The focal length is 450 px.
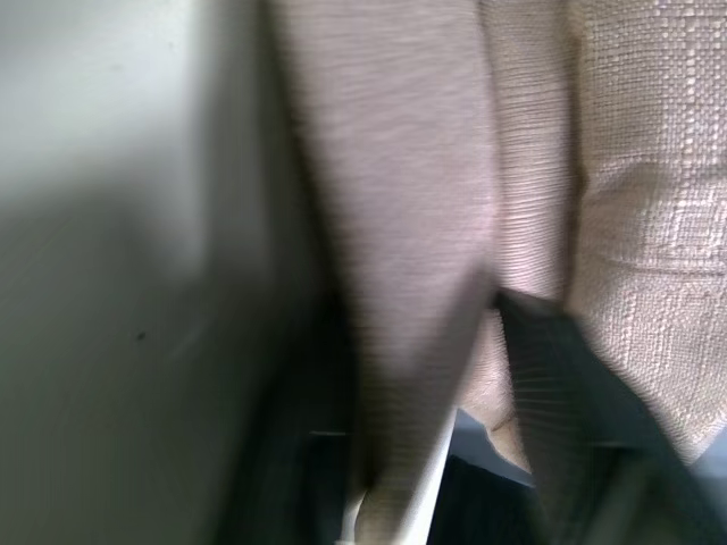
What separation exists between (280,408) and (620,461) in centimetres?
4.7

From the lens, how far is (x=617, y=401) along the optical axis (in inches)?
2.59

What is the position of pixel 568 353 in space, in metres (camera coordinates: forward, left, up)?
(0.071, -0.034, -0.013)

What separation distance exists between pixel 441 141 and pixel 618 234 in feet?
0.142

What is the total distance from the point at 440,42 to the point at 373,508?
0.078 metres

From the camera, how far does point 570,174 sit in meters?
0.088

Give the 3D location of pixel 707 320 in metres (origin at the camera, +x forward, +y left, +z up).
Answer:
(0.090, -0.071, -0.010)

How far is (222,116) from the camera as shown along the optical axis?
61mm

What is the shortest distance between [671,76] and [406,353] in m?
0.064

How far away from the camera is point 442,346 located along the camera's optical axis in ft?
0.249

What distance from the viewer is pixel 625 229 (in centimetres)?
8.6

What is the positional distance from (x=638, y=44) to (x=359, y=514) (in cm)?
9.3

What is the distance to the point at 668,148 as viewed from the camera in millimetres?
78

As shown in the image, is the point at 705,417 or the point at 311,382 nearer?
the point at 311,382

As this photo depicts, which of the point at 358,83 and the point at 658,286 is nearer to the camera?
the point at 358,83

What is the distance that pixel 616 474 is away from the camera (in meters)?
0.061

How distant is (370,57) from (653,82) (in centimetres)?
4.9

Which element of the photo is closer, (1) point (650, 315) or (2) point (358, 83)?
(2) point (358, 83)

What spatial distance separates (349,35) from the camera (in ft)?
0.204

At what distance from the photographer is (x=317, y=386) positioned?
0.063 meters

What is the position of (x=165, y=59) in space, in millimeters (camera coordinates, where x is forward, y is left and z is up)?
(63, 28, 30)
